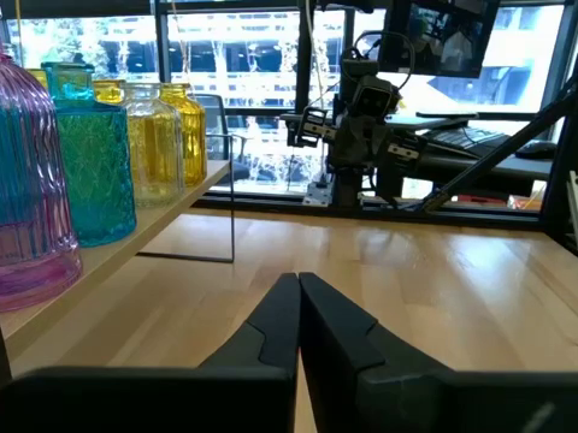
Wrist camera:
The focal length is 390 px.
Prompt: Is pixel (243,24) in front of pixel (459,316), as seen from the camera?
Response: No.

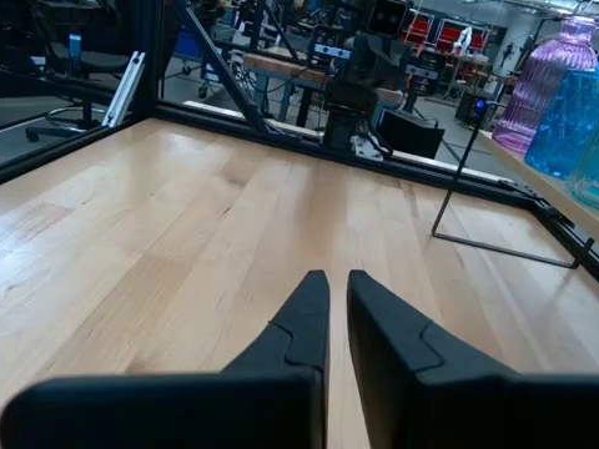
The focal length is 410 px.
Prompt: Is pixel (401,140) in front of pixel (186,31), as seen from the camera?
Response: No.

